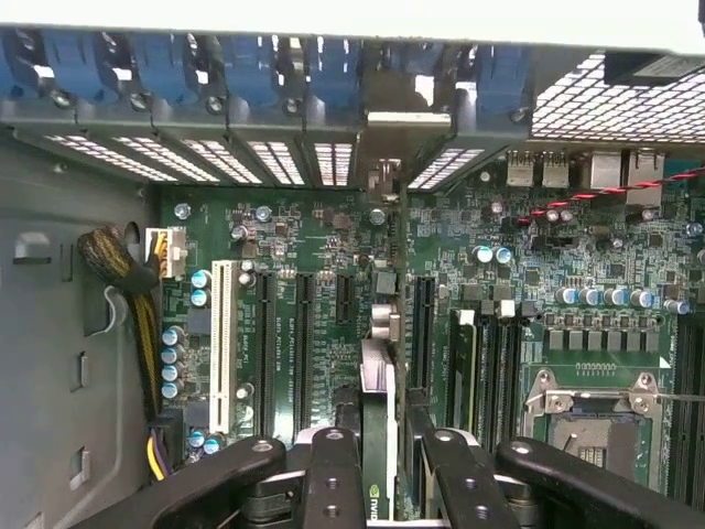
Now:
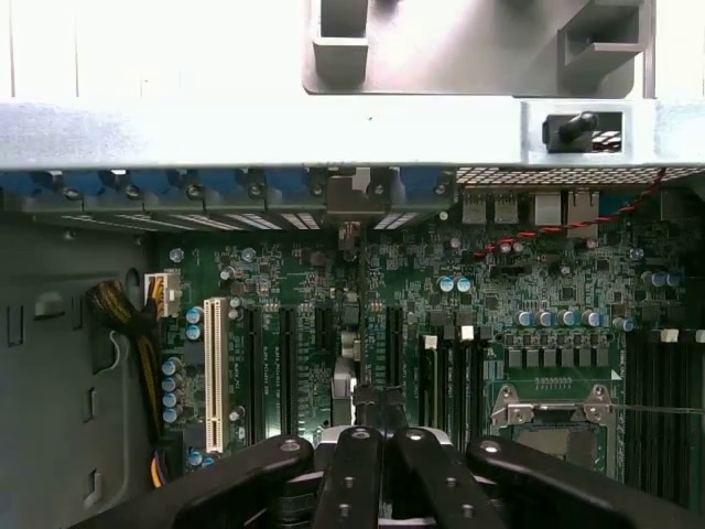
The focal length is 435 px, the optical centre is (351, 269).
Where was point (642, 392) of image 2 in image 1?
[693, 382]
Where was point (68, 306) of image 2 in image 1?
[56, 253]
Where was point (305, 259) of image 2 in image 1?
[327, 221]
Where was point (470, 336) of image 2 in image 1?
[511, 312]
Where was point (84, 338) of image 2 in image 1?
[74, 294]
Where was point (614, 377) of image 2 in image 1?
[662, 365]
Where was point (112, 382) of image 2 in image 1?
[106, 348]
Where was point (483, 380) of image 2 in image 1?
[519, 363]
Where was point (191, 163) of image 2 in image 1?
[225, 27]
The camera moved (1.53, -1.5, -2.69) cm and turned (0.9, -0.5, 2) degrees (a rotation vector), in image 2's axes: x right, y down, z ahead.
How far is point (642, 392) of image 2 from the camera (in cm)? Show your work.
Same point in image 1: (693, 382)
Lens distortion: small
With the camera's turn undone = (693, 382) rotated by (-0.9, 0.5, -2) degrees = (704, 378)
Shift in x = 704 - 642 = 62 px
Pixels from centre = 704 - 351 = 353 px
Depth = (focal length · move right - pixels from centre · move ahead) / shift = (435 · 1.53 - 353 · (-2.69)) / 62 = (665.55 - (-949.57)) / 62 = 1615.12 / 62 = 26.1 cm
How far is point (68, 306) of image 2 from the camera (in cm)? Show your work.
Same point in image 1: (56, 253)
Lens distortion: small
With the camera's turn undone = (56, 253) rotated by (-0.9, 0.5, -2) degrees = (61, 270)
Shift in y = 270 - 306 = -36 px
Pixels from centre = 270 - 269 = 1 px
Depth = (focal length · move down - pixels from centre · move ahead) / shift = (435 · (-1.5) - 1 · (-2.69)) / (-36) = (-652.5 - (-2.69)) / (-36) = -649.81 / (-36) = 18.1 cm
